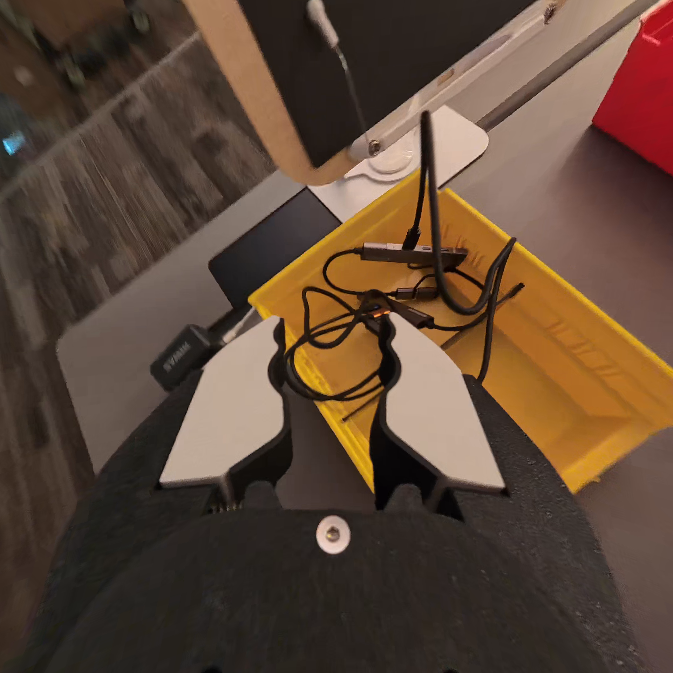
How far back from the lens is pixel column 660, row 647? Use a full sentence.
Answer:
In camera coordinates, pixel column 660, row 647 has a depth of 224 millimeters.
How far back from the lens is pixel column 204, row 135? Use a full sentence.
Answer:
In camera coordinates, pixel column 204, row 135 has a depth of 1599 millimeters.
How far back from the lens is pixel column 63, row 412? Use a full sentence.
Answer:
In camera coordinates, pixel column 63, row 412 has a depth of 1308 millimeters.
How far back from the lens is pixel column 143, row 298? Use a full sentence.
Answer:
In camera coordinates, pixel column 143, row 298 has a depth of 432 millimeters.
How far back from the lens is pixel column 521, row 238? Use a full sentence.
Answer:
In camera coordinates, pixel column 521, row 238 has a depth of 338 millimeters.
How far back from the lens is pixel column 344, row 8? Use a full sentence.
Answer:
In camera coordinates, pixel column 344, row 8 has a depth of 191 millimeters.
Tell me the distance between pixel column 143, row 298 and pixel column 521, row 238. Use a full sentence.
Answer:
In the real scene, pixel column 143, row 298 and pixel column 521, row 238 are separated by 529 millimeters, point to point.
